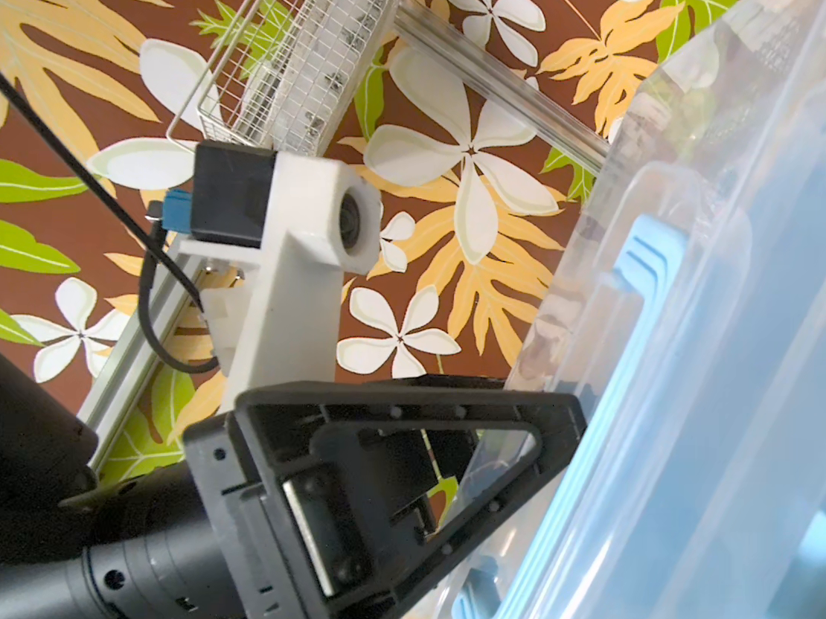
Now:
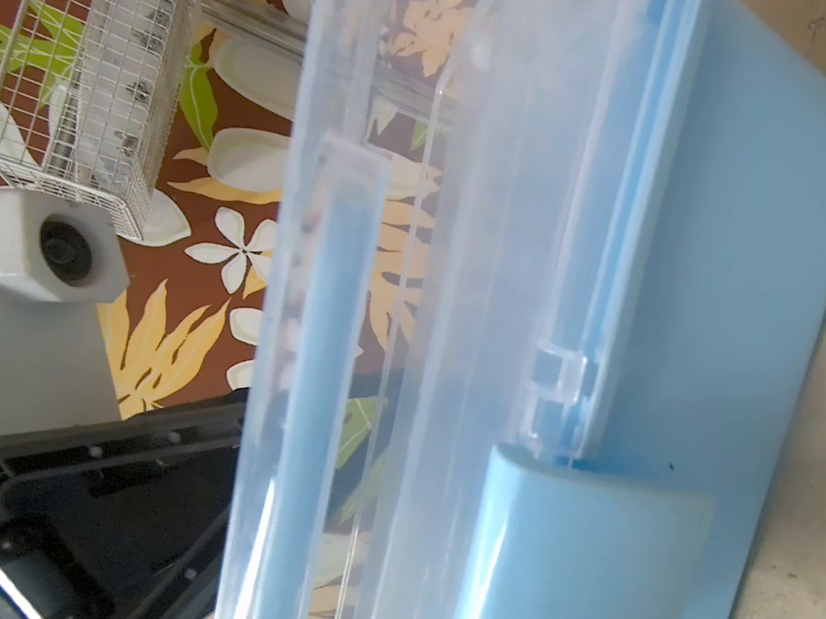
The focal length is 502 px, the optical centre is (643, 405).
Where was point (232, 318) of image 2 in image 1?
[353, 296]
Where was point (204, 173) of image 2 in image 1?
[359, 160]
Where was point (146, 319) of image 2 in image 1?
hidden
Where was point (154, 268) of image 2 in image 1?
hidden
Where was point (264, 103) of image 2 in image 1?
[424, 108]
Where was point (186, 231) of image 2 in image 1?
hidden
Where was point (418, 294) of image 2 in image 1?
moved
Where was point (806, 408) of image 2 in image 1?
out of view
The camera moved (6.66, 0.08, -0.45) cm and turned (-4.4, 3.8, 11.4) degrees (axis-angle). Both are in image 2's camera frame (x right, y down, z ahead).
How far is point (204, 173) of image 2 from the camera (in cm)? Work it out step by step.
Match in image 1: (359, 160)
Lens distortion: small, but non-square pixels can throw off triangulation
Depth by eye: about 61.3 cm
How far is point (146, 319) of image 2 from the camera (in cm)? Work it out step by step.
Match in image 1: hidden, so can't triangulate
Depth by eye: about 58.2 cm
